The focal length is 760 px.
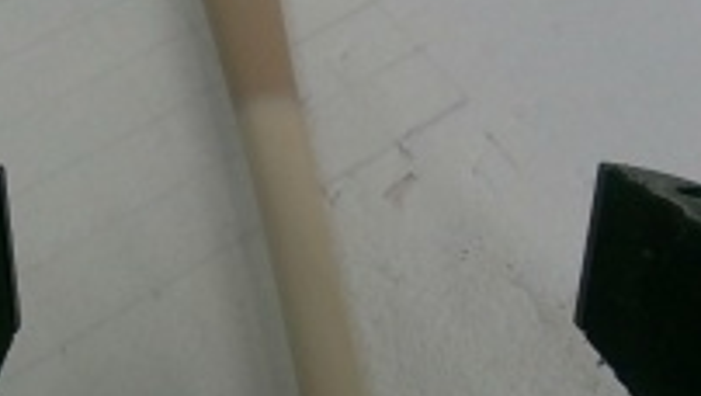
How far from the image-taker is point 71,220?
17.2 cm

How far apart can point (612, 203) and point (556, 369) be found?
7.8 centimetres

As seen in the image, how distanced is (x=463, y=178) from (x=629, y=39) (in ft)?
0.218

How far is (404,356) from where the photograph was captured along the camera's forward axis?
168 millimetres

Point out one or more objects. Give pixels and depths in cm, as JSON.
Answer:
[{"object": "spoon", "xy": [272, 137], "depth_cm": 18.5}]

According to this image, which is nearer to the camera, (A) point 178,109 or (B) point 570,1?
(A) point 178,109

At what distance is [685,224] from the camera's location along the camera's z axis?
9.1 centimetres

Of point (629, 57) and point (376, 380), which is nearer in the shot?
point (376, 380)

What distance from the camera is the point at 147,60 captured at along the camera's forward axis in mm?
193

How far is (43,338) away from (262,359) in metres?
0.049

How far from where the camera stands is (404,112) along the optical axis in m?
0.198

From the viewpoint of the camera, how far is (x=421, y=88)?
0.202 m

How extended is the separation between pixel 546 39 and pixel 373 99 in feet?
0.170

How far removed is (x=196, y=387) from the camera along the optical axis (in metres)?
0.160

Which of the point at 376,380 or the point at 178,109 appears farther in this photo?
the point at 178,109

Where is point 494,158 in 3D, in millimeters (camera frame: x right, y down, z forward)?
(34, -10, 195)

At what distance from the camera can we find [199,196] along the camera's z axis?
0.178m

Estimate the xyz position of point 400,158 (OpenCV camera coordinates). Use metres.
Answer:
(0.012, -0.010, 0.191)
